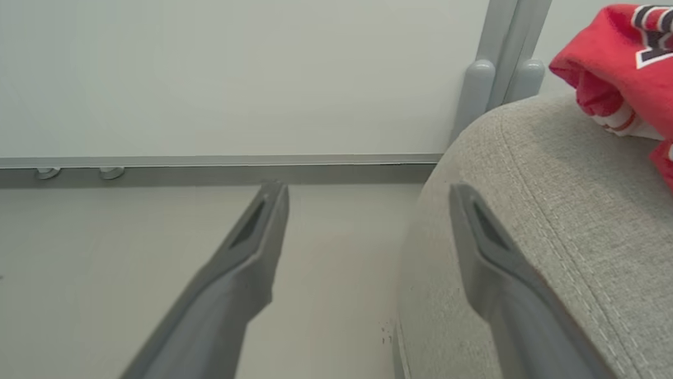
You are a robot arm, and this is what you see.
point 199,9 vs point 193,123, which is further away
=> point 193,123
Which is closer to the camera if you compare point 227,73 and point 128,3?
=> point 128,3
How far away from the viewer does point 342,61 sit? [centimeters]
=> 47.3
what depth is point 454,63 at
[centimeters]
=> 47.6
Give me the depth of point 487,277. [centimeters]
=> 8.3
